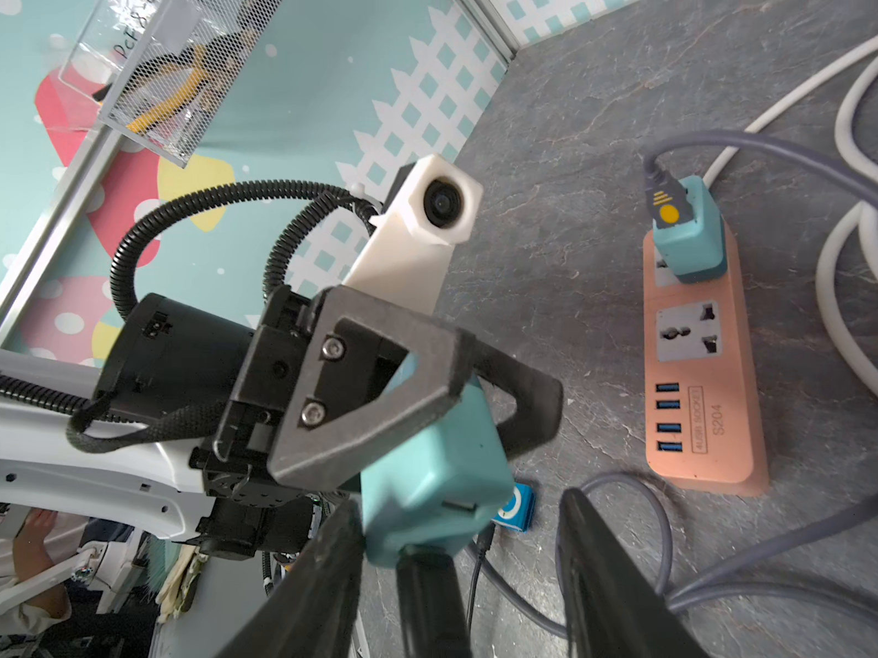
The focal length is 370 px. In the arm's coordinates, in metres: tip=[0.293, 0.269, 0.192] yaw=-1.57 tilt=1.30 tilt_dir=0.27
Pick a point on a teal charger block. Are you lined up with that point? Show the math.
Teal charger block: at (436, 489)
Going straight down, the gripper lands at: (457, 528)
Gap right in the picture ~ 0.008 m, after correcting for the viewing angle (in raw pixels, the point is left of the landing spot)
Gap up in the picture ~ 0.004 m
Picture right, in the arm's axes = (cos(yaw), sin(yaw)) = (cos(-1.57), sin(-1.57)) = (0.001, -1.000)
Picture up, in the arm's axes = (-sin(yaw), cos(yaw)) = (1.000, 0.001)
Move = gap right * picture right + gap up * picture up = 0.008 * (0.001, -1.000) + 0.004 * (1.000, 0.001) = (0.004, -0.008) m
Goal = tip + move = (0.293, 0.269) + (0.004, -0.008) = (0.297, 0.261) m
Distance to move = sqrt(0.004**2 + (-0.008)**2) = 0.009 m
Lined up (within 0.02 m)? 0.009 < 0.02, so yes
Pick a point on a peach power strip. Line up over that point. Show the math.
Peach power strip: at (703, 411)
Going straight down, the gripper lands at: (457, 528)
Gap right in the picture ~ 0.042 m
Gap up in the picture ~ 0.072 m
Picture right, in the arm's axes = (cos(yaw), sin(yaw)) = (cos(-1.57), sin(-1.57)) = (0.001, -1.000)
Picture up, in the arm's axes = (-sin(yaw), cos(yaw)) = (1.000, 0.001)
Move = gap right * picture right + gap up * picture up = 0.042 * (0.001, -1.000) + 0.072 * (1.000, 0.001) = (0.072, -0.042) m
Goal = tip + move = (0.293, 0.269) + (0.072, -0.042) = (0.365, 0.227) m
Distance to move = sqrt(0.072**2 + (-0.042)**2) = 0.083 m
Lined up to begin with (within 0.02 m)? 0.083 >= 0.02, so no
